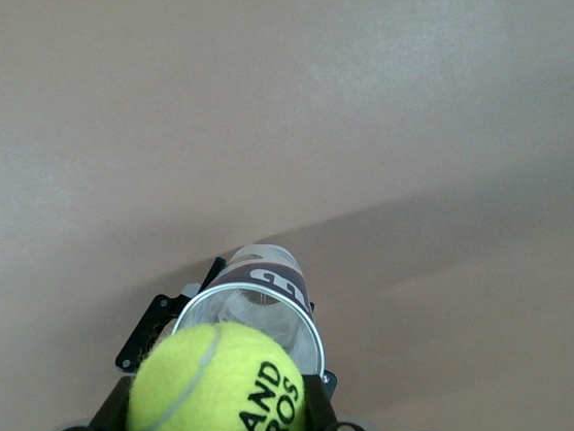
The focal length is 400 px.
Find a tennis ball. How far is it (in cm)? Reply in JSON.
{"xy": [217, 408], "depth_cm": 11.6}
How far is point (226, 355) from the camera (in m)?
0.127
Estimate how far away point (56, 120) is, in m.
0.373
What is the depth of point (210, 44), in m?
0.350
